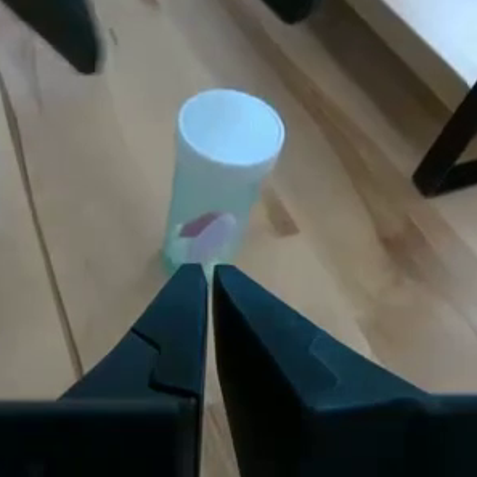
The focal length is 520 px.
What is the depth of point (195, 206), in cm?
13.6
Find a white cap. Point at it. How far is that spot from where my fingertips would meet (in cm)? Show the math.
Where the fingertips would meet: pixel (218, 296), depth ≈ 10.9 cm
White cap: pixel (230, 126), depth ≈ 12.6 cm
Forward = object depth - fingertip depth = 12.6 - 10.9 = 1.7 cm
Right of the fingertips ≈ 0.5 cm
Down from the fingertips ≈ -3.8 cm
Distance = sqrt(forward^2 + right^2 + down^2) = sqrt(1.7^2 + 0.5^2 + (-3.8)^2) = 4.2 cm
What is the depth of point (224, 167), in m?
0.120
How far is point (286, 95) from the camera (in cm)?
23.2
